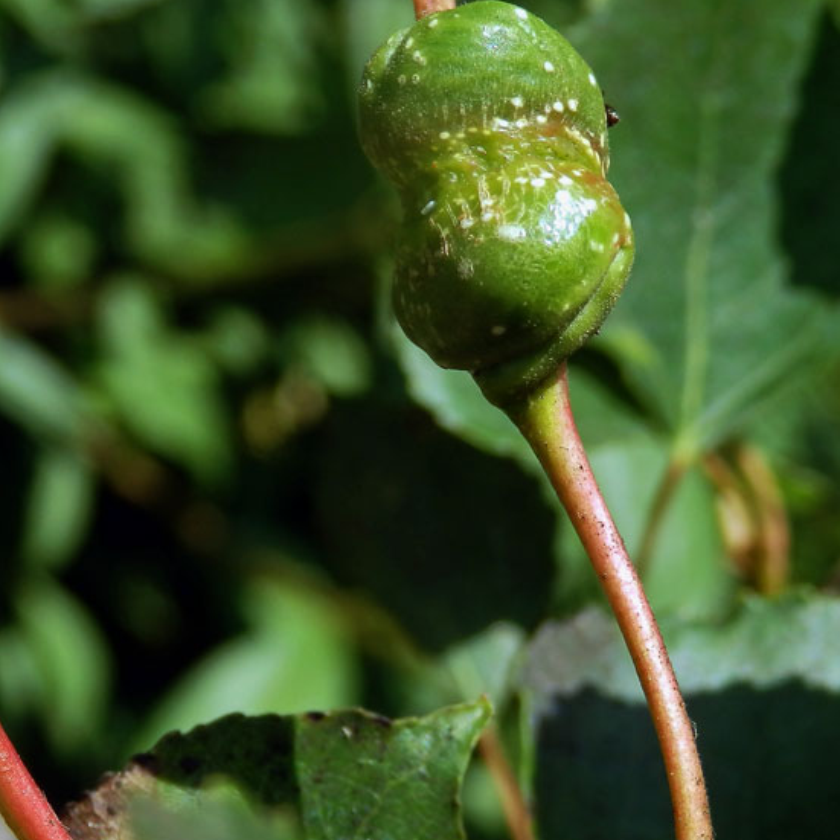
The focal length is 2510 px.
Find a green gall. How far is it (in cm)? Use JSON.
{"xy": [496, 194], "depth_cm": 11.1}
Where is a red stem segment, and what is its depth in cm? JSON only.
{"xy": [666, 724], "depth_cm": 11.5}
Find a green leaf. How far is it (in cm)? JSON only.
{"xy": [709, 166], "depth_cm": 16.6}
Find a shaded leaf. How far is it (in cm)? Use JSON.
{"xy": [831, 793], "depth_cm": 14.3}
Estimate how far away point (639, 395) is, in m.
0.172
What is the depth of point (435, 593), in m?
0.172
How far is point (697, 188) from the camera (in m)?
0.166
